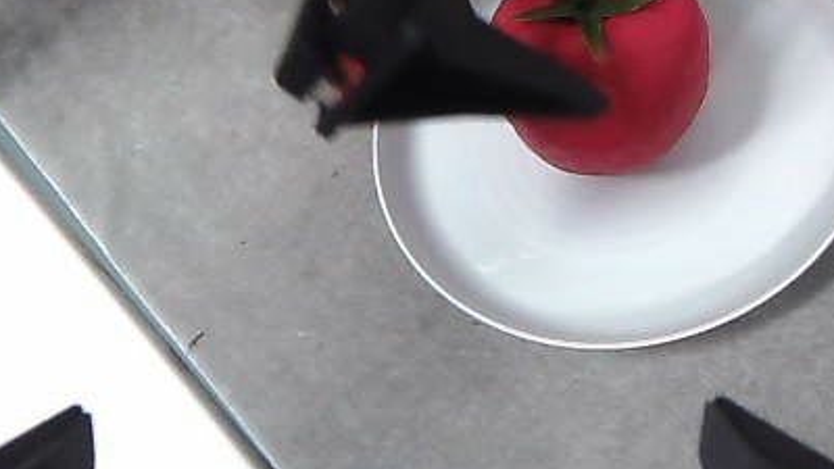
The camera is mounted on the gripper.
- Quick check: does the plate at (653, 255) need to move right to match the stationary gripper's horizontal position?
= No.
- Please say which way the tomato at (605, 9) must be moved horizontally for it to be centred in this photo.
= left
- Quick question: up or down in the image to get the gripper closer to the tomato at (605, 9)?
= up
